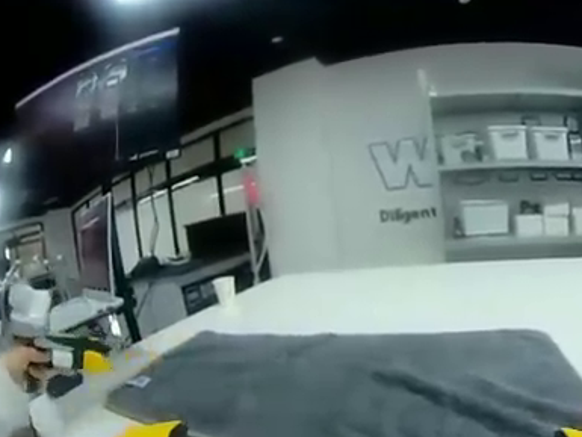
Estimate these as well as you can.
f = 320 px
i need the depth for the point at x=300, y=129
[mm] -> About 3062 mm.
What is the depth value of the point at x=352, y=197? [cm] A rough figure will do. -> About 298 cm.
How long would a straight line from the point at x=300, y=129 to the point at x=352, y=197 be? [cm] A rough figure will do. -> About 85 cm.
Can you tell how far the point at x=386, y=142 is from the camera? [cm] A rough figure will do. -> About 284 cm.
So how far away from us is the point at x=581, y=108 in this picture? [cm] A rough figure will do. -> About 182 cm.
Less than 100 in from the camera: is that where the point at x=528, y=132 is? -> Yes.
